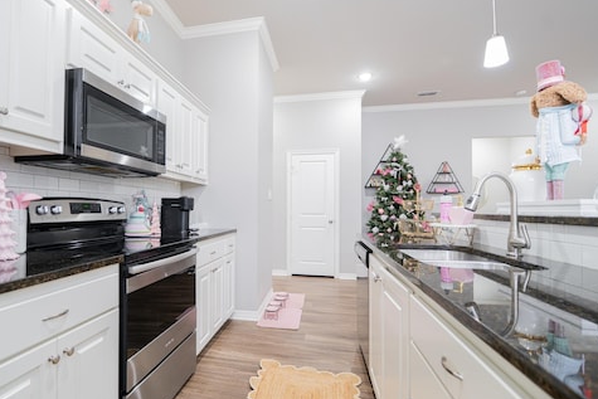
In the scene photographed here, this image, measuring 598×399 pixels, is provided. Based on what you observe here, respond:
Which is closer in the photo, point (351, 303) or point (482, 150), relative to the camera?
point (351, 303)

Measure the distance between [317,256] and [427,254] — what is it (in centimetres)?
335

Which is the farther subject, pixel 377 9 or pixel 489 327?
pixel 377 9

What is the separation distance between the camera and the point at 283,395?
181cm

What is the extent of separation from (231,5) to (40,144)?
233cm

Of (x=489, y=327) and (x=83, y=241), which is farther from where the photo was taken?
(x=83, y=241)

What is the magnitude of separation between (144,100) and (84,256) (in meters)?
1.22

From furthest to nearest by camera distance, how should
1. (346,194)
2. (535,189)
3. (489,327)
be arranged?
(346,194), (535,189), (489,327)

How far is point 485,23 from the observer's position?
3414mm

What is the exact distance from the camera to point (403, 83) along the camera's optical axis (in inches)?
195

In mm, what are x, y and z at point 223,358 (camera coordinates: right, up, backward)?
(-578, -1183, -2221)

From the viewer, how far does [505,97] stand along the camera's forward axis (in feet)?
19.1

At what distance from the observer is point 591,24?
3570mm

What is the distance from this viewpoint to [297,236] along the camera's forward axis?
17.0 ft

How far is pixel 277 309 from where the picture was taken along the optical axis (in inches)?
129

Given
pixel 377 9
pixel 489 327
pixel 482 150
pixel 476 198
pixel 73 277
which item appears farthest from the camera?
pixel 482 150

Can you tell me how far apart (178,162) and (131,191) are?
0.43 metres

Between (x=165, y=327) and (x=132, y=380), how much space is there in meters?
0.31

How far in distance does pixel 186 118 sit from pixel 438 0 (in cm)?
255

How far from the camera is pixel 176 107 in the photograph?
7.92 ft

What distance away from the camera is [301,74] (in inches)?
174

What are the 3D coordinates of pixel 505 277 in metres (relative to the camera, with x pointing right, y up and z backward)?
(0.68, -0.26, -1.12)

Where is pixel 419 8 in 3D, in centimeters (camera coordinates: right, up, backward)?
(112, 183, -309)
